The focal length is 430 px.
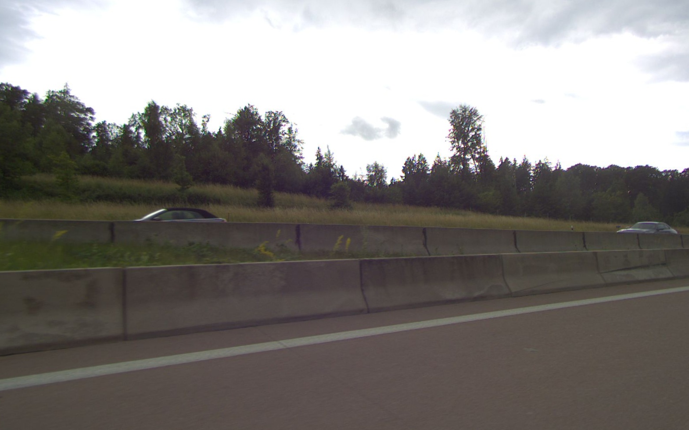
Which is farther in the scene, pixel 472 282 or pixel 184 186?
pixel 184 186

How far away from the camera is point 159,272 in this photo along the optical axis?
17.6ft

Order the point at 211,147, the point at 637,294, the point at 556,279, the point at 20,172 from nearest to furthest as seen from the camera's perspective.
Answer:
the point at 637,294 → the point at 556,279 → the point at 20,172 → the point at 211,147

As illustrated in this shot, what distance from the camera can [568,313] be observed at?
695 centimetres

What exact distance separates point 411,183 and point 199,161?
36960 millimetres

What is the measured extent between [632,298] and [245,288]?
744cm

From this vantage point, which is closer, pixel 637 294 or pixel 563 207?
pixel 637 294

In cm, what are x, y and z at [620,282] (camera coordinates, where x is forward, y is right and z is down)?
(1081, 671, 157)

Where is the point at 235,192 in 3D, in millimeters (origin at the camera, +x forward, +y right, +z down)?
(43704, -11110, -2248)

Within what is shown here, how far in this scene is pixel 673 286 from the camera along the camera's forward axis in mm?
10201

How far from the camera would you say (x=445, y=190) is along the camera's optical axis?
2760 inches

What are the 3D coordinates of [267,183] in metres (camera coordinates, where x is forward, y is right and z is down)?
(39.28, -7.03, -2.79)

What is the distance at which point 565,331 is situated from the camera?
5965 millimetres

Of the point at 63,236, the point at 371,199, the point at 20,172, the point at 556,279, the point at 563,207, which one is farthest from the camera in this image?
the point at 563,207

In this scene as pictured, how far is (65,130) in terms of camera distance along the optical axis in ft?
169

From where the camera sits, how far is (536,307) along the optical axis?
7385 mm

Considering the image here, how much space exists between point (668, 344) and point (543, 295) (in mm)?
3092

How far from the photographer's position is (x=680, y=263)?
13.2 meters

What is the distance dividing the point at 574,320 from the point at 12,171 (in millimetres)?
42201

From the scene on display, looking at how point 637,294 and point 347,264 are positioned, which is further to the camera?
point 637,294

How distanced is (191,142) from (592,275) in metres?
49.4

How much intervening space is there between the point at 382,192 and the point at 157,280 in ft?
193

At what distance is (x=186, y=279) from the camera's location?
217 inches
